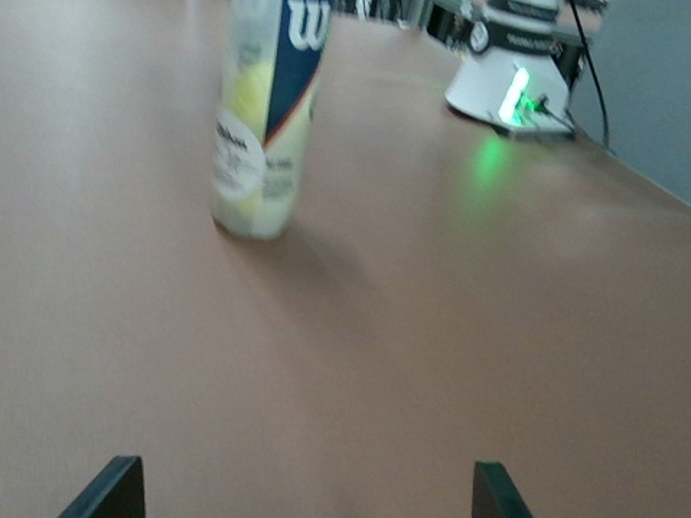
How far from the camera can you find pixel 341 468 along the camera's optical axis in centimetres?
30.6

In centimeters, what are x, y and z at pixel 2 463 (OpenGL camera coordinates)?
(-16.8, -10.1, -26.8)

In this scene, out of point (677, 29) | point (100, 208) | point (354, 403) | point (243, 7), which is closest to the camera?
point (354, 403)

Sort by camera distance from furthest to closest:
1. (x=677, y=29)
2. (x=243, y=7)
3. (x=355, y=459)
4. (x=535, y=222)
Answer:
(x=677, y=29), (x=535, y=222), (x=243, y=7), (x=355, y=459)

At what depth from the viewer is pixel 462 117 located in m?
0.92

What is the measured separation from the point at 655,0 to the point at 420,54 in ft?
1.58

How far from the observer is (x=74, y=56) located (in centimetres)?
78.1

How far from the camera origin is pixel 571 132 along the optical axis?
0.93 m

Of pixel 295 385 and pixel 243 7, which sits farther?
pixel 243 7

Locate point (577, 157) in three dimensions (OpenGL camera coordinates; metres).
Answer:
(0.358, 0.155, -0.867)

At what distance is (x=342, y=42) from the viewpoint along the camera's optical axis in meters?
1.19

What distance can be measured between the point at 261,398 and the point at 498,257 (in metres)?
0.30

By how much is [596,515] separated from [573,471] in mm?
30

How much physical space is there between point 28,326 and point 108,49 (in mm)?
624

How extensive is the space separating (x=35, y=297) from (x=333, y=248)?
0.779 feet

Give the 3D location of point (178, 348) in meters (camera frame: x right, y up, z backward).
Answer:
(-0.108, -0.058, -0.358)

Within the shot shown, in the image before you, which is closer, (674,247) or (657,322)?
(657,322)

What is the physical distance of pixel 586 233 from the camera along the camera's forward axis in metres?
0.64

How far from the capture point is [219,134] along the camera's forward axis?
0.44 meters

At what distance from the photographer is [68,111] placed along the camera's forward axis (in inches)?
24.72

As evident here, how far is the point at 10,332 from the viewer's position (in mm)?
340

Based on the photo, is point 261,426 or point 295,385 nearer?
point 261,426

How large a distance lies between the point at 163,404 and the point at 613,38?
993 millimetres
